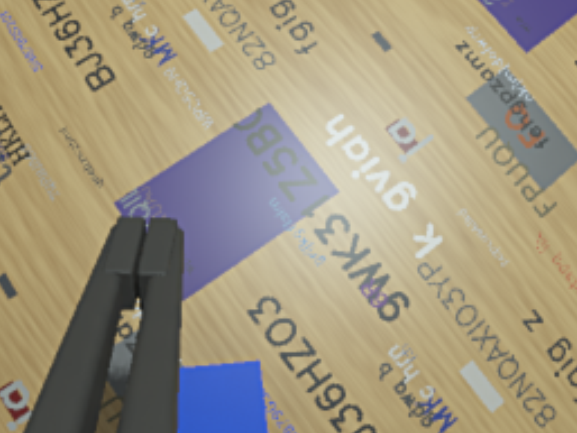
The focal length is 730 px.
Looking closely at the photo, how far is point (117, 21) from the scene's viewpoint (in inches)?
10.27

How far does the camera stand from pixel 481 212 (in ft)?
0.833

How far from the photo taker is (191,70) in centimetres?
25.8

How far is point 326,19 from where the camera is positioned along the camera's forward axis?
0.882 ft

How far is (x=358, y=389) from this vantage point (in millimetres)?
235
